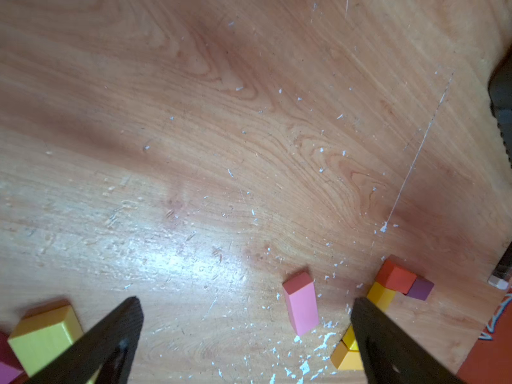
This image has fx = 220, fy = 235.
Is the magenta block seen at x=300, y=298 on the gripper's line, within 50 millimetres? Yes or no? No
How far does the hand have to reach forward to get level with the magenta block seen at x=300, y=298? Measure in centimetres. Roughly 8.2 centimetres
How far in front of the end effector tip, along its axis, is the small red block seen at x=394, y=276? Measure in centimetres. Roughly 13.1 centimetres
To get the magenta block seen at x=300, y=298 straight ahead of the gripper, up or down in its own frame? Down
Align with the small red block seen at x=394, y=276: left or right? Right
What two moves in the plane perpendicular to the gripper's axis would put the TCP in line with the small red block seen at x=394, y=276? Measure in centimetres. 18.8 centimetres right, 13.0 centimetres down
